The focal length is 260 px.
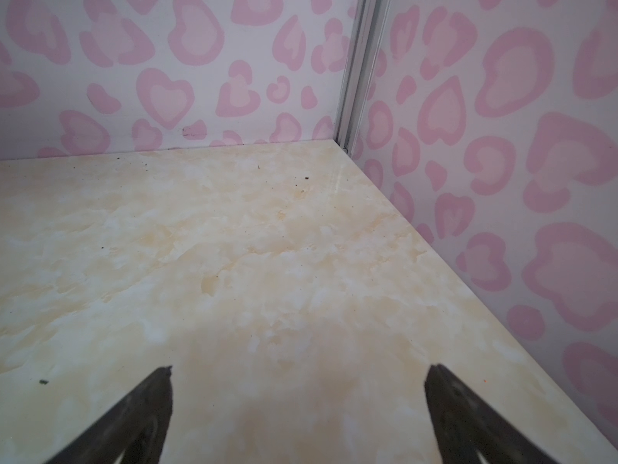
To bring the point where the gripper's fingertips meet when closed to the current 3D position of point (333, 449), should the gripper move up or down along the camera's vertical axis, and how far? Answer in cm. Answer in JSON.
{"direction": "down", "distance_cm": 7.3}

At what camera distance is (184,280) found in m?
0.224

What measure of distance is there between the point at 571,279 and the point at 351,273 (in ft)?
0.639

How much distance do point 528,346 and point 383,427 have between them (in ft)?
0.697

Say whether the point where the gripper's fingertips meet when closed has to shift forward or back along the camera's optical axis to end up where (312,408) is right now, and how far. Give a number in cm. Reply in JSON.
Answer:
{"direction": "forward", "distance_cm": 7.8}

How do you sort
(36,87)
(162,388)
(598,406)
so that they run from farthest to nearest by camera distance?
(36,87) → (598,406) → (162,388)

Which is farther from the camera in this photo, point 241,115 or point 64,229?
point 241,115

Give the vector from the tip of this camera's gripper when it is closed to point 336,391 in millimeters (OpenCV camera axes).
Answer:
(23, 53, 87)

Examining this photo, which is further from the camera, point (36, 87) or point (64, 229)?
point (36, 87)

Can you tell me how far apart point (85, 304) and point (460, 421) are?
0.824ft

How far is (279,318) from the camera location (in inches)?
8.38

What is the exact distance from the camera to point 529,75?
0.250 m

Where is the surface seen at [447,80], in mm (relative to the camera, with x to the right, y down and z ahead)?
(166, -171, 321)

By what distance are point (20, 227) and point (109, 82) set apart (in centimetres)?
20.1

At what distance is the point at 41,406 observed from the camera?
150 mm

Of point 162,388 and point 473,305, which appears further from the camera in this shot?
point 473,305

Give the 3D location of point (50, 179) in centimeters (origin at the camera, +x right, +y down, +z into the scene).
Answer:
(-30.4, -5.8, 29.3)

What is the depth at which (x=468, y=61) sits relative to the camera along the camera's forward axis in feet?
0.971

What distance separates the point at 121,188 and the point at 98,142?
12.9cm

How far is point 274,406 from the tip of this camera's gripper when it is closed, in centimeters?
9.5

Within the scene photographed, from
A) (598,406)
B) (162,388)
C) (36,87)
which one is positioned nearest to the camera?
(162,388)

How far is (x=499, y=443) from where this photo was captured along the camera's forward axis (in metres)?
0.063

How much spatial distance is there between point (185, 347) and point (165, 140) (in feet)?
1.081

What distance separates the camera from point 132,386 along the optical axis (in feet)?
0.538

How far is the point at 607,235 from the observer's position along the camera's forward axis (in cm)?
21.9

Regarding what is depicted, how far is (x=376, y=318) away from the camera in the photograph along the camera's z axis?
0.742 feet

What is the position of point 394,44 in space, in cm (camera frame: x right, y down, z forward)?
(12.3, -25.5, 38.3)
